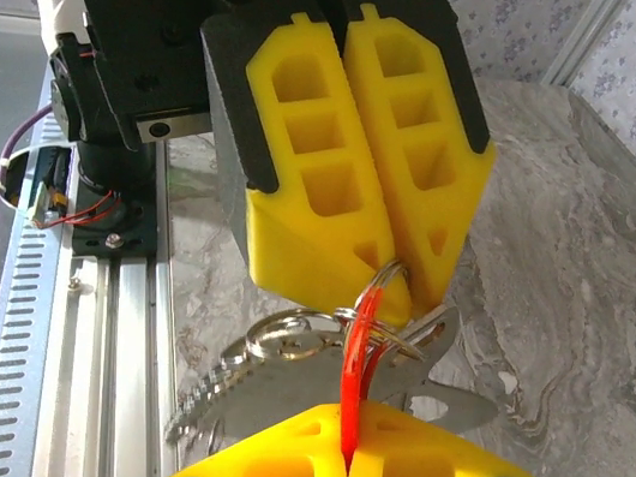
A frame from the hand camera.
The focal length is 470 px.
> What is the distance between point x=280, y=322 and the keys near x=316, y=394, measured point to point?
0.8 inches.
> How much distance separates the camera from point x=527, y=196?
24.0 inches.
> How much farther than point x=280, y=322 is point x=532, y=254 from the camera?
17.3 inches.
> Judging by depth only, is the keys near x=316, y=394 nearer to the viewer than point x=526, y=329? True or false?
True.
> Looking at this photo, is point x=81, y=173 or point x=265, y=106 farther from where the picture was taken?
Point x=81, y=173.
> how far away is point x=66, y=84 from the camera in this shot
14.6 inches.
